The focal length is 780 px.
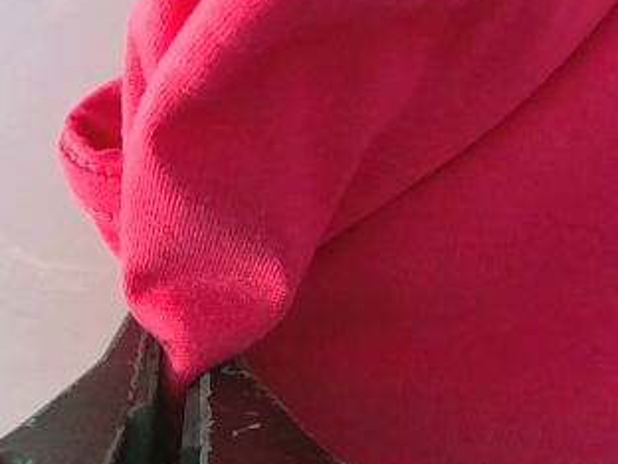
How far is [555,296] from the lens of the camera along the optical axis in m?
0.165

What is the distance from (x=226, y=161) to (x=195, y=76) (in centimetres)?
1.3

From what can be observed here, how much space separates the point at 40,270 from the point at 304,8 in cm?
28.2

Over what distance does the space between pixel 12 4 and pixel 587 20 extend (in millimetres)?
269

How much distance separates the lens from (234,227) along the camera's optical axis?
102 millimetres

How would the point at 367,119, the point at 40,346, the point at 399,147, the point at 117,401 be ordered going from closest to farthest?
1. the point at 117,401
2. the point at 367,119
3. the point at 399,147
4. the point at 40,346

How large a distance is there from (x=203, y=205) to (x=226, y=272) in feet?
0.033

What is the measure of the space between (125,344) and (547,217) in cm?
9.3

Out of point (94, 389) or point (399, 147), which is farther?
point (399, 147)

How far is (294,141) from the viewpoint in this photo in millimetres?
110

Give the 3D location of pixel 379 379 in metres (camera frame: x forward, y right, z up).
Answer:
(0.157, 0.014, -0.029)

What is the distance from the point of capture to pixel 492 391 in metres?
0.160

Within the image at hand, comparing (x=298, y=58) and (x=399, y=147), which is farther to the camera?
(x=399, y=147)

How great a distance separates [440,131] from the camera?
15.5 cm

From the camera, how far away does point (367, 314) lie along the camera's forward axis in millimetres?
157

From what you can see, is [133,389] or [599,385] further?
[599,385]

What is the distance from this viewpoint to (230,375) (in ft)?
0.344

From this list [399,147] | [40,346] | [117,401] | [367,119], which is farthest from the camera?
[40,346]

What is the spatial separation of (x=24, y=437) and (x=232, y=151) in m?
0.044

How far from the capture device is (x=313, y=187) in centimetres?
11.6

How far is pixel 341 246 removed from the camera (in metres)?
0.156

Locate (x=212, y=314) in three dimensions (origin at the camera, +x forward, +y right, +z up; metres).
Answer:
(0.105, -0.013, -0.011)

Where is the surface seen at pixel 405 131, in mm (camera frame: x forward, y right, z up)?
(145, 17, 18)
